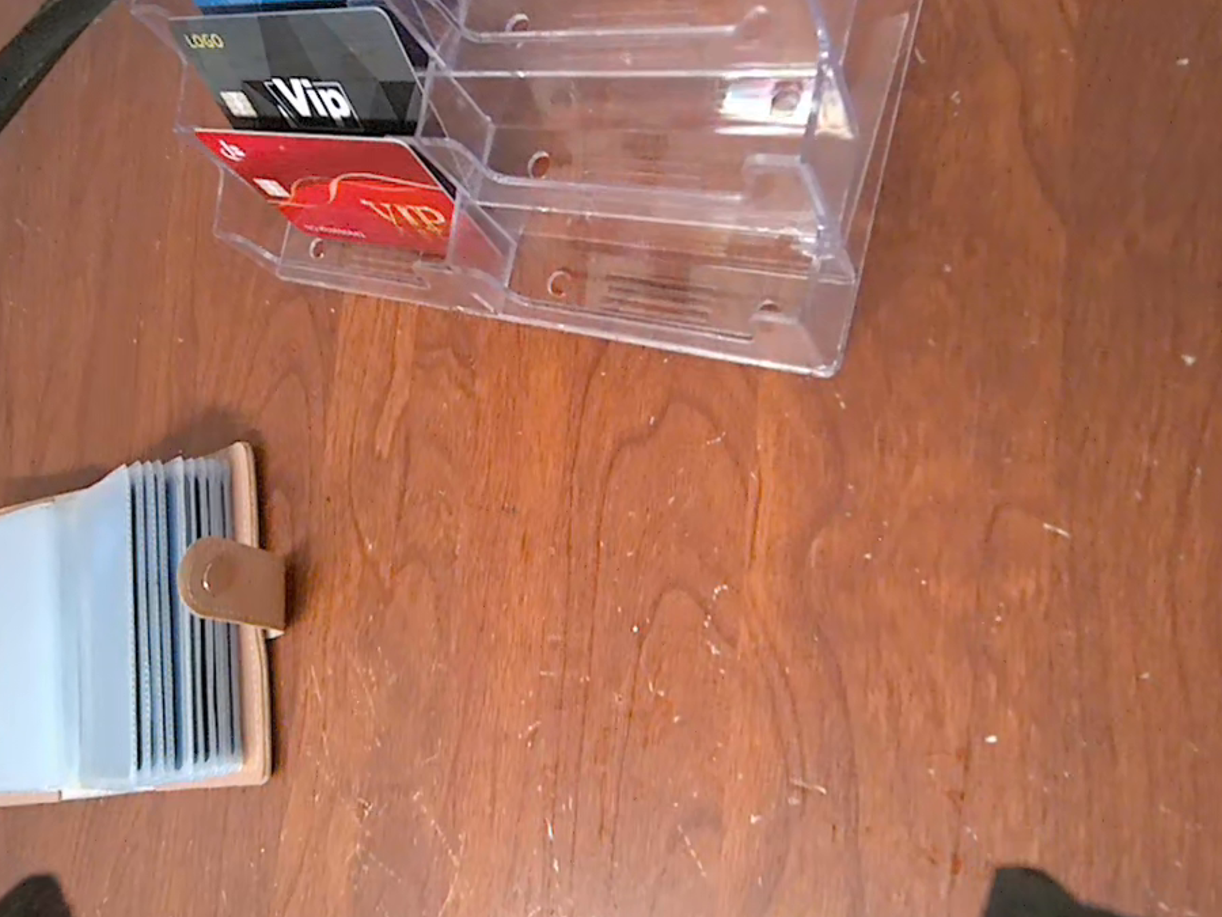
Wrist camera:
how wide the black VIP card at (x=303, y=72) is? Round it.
3 centimetres
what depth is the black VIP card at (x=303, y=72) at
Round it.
24 centimetres
